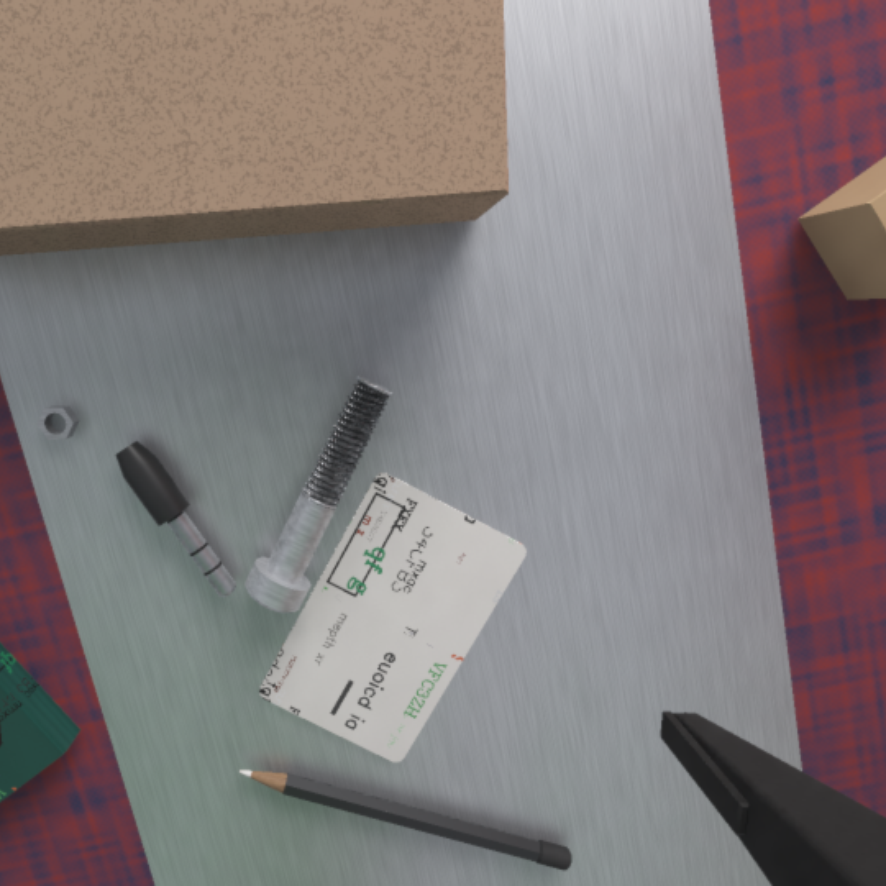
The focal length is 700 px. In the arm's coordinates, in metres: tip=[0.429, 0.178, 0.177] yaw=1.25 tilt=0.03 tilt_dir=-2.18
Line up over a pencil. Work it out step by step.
Pencil: pixel (415, 817)
Where the gripper would land: (344, 497)
Offset right in the picture ≈ 0.024 m
Offset up in the picture ≈ -0.108 m
Picture right, in the arm's axes = (cos(yaw), sin(yaw)) = (cos(1.25), sin(1.25)) = (0.315, 0.949)
Picture up, in the arm's axes = (-sin(yaw), cos(yaw)) = (-0.949, 0.315)
Move = offset right * picture right + offset up * picture up = 0.024 * (0.315, 0.949) + (-0.108) * (-0.949, 0.315) = (0.110, -0.011) m
Goal = tip + move = (0.429, 0.178) + (0.110, -0.011) = (0.539, 0.167) m
Length of the move = sqrt(0.110^2 + (-0.011)^2) = 0.111 m
Lined up already (within 0.02 m)? 0.111 >= 0.02, so no
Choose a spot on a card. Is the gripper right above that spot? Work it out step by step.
Card: pixel (391, 617)
Where the gripper would land: (344, 497)
Offset right in the picture ≈ 0.015 m
Offset up in the picture ≈ -0.040 m
Picture right, in the arm's axes = (cos(yaw), sin(yaw)) = (cos(1.25), sin(1.25)) = (0.315, 0.949)
Picture up, in the arm's axes = (-sin(yaw), cos(yaw)) = (-0.949, 0.315)
Move = offset right * picture right + offset up * picture up = 0.015 * (0.315, 0.949) + (-0.040) * (-0.949, 0.315) = (0.043, 0.002) m
Goal = tip + move = (0.429, 0.178) + (0.043, 0.002) = (0.472, 0.180) m
Length of the move = sqrt(0.043^2 + 0.002^2) = 0.043 m
Lined up (within 0.02 m)? 0.043 >= 0.02, so no
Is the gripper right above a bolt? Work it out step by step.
Bolt: pixel (317, 502)
Where the gripper would land: (344, 497)
Offset right in the picture ≈ -0.008 m
Offset up in the picture ≈ 0.002 m
Picture right, in the arm's axes = (cos(yaw), sin(yaw)) = (cos(1.25), sin(1.25)) = (0.315, 0.949)
Picture up, in the arm's axes = (-sin(yaw), cos(yaw)) = (-0.949, 0.315)
Move = offset right * picture right + offset up * picture up = -0.008 * (0.315, 0.949) + 0.002 * (-0.949, 0.315) = (-0.004, -0.007) m
Goal = tip + move = (0.429, 0.178) + (-0.004, -0.007) = (0.425, 0.171) m
Length of the move = sqrt((-0.004)^2 + (-0.007)^2) = 0.008 m
Lined up (within 0.02 m)? 0.008 < 0.02, so yes
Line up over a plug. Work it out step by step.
Plug: pixel (171, 509)
Where the gripper would land: (344, 497)
Offset right in the picture ≈ -0.051 m
Offset up in the picture ≈ -0.001 m
Picture right, in the arm's axes = (cos(yaw), sin(yaw)) = (cos(1.25), sin(1.25)) = (0.315, 0.949)
Picture up, in the arm's axes = (-sin(yaw), cos(yaw)) = (-0.949, 0.315)
Move = offset right * picture right + offset up * picture up = -0.051 * (0.315, 0.949) + (-0.001) * (-0.949, 0.315) = (-0.015, -0.049) m
Goal = tip + move = (0.429, 0.178) + (-0.015, -0.049) = (0.414, 0.129) m
Length of the move = sqrt((-0.015)^2 + (-0.049)^2) = 0.051 m
Lined up already (within 0.02 m)? 0.051 >= 0.02, so no
